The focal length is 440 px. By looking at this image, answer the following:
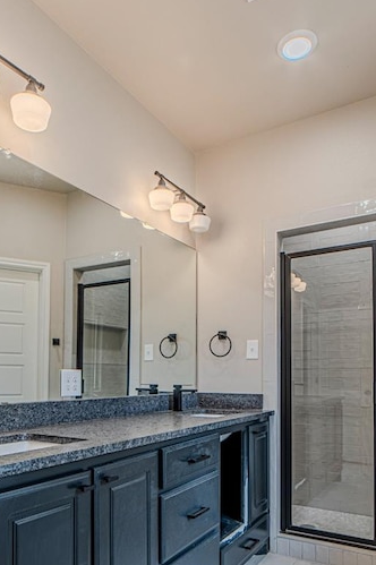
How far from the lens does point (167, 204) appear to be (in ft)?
9.69

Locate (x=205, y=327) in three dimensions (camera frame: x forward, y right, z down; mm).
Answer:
(3174, 123, 355)

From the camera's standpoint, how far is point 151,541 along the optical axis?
1495 mm

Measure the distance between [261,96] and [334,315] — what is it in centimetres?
139

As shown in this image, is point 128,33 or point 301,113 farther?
point 301,113

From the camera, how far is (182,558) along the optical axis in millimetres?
1665

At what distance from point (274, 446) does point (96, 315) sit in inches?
56.1

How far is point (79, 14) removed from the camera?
226 cm

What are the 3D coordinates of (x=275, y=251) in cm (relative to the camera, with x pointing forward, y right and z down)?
(300, 57, -17)

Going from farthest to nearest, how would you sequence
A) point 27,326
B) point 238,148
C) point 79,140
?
point 238,148 → point 79,140 → point 27,326

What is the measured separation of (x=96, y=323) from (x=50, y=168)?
79 cm

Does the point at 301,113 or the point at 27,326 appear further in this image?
the point at 301,113

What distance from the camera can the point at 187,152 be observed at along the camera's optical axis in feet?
11.3

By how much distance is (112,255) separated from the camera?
2518 millimetres

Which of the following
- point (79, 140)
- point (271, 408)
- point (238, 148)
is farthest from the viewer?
point (238, 148)

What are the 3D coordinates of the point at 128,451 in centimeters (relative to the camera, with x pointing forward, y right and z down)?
(147, -21, 60)

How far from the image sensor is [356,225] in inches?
113

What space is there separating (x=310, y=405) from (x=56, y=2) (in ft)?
8.37

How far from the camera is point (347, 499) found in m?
2.59

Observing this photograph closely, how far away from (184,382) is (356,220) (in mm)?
1492

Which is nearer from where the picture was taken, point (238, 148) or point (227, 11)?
point (227, 11)

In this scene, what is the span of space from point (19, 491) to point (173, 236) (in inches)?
89.3

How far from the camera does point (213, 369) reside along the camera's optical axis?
121 inches
